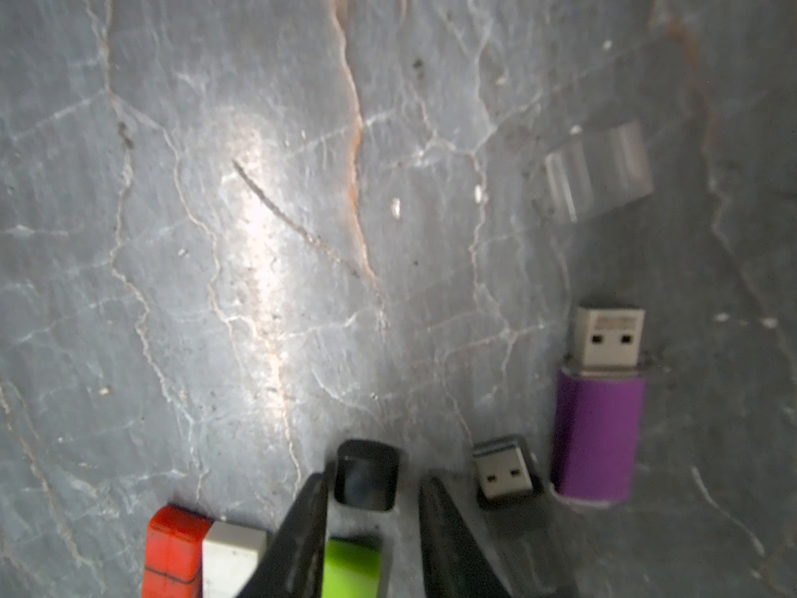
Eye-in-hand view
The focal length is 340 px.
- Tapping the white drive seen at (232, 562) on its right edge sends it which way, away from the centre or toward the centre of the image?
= away from the centre
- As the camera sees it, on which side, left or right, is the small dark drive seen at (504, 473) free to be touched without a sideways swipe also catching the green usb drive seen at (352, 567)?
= right
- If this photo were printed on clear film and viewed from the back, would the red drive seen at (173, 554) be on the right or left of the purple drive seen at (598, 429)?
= right
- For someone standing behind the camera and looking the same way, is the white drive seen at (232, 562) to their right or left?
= left
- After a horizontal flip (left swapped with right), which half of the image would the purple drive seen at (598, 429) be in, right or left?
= left
